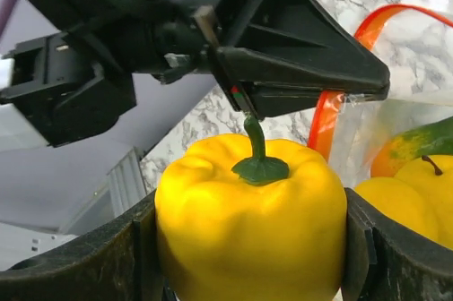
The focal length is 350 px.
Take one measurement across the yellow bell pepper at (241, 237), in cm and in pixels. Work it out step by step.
Physical span ~ 5.9 cm
Edge pixels: (157, 235), (344, 240)
Span in the image = sqrt((344 - 157)**2 + (240 - 235)**2) = 187 px
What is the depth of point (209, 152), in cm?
12.4
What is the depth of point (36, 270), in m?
0.066
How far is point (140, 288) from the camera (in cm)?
9.8
